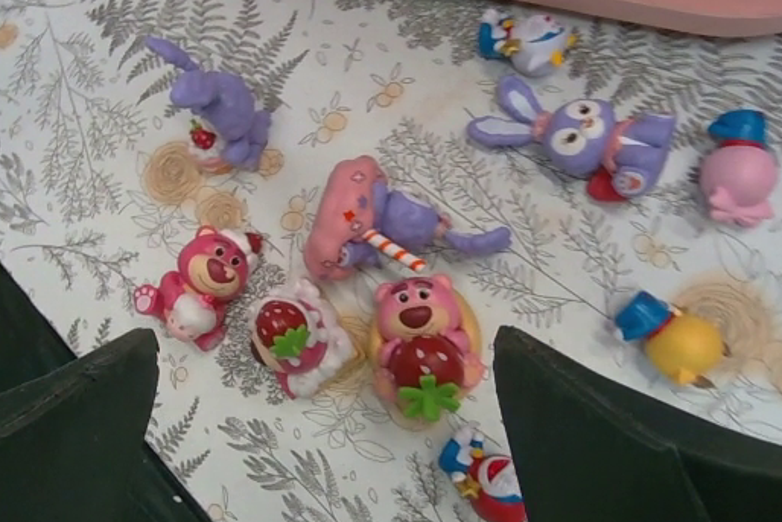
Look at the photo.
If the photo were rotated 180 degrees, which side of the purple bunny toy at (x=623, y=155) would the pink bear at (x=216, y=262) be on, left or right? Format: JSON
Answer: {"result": "right"}
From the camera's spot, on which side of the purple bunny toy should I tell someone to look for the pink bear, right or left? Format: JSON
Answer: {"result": "left"}
